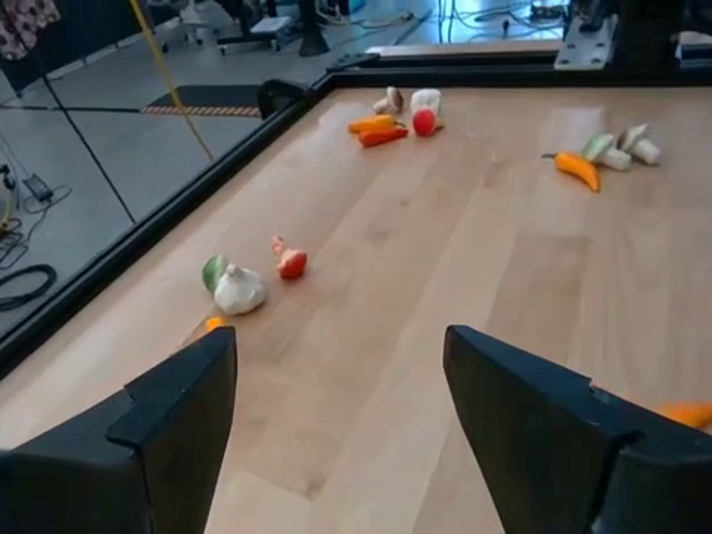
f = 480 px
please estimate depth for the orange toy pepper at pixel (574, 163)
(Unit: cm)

40.0

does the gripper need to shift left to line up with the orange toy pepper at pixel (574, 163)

No.

